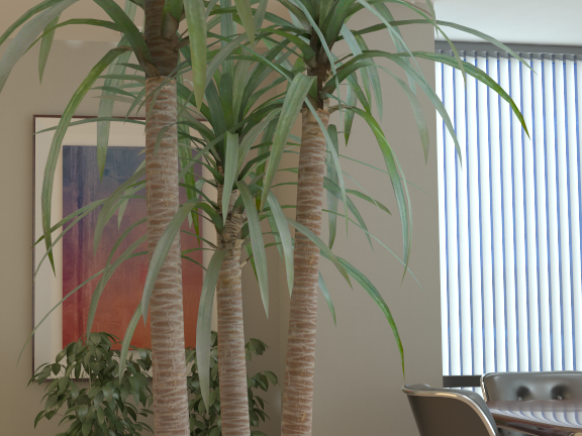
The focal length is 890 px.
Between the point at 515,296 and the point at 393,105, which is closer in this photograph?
the point at 393,105

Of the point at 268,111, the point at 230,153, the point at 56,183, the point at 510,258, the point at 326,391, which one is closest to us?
the point at 230,153

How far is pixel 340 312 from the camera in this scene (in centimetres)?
513

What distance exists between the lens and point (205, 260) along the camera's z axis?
19.5 ft

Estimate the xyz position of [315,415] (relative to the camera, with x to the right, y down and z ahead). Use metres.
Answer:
(0.14, 1.12, 5.02)

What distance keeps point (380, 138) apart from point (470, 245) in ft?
16.2

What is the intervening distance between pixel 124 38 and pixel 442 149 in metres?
4.97

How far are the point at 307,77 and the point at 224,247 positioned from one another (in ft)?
1.08

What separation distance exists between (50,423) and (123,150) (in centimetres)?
185

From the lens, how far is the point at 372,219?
524cm

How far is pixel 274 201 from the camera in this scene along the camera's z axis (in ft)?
4.15

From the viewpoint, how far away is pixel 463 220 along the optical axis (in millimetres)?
6159

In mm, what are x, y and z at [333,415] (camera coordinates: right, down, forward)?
(246, 1129, 5041)

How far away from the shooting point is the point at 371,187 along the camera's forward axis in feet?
17.3

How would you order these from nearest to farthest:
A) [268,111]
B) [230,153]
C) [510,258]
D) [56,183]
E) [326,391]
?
[230,153], [268,111], [326,391], [56,183], [510,258]

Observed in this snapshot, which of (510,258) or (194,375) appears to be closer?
(194,375)

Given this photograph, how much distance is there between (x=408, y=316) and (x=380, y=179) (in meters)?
0.82

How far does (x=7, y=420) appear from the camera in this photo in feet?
18.3

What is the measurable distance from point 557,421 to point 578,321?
11.1ft

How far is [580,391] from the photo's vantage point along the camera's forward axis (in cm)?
452

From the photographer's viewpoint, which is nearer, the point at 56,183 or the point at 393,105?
the point at 393,105

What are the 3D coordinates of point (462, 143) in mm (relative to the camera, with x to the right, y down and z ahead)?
(1174, -504, 6238)

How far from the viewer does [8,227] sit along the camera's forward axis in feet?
18.8
